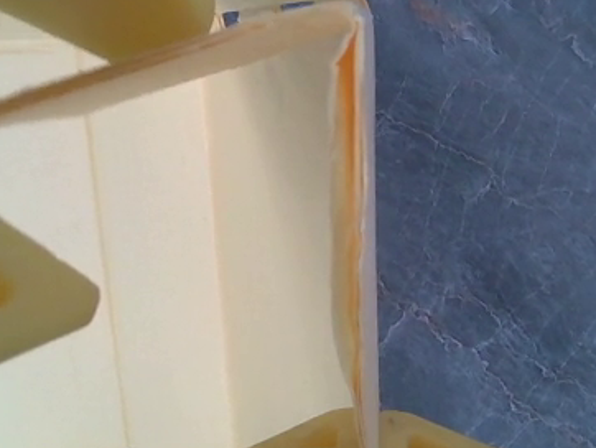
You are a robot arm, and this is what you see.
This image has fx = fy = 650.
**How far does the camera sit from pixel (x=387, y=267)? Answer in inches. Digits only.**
10.0

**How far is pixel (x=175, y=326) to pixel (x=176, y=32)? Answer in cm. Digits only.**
15.1

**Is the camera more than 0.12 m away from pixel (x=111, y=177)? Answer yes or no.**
Yes.

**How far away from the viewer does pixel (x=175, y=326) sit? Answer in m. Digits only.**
0.214

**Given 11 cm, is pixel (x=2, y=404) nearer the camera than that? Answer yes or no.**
No.

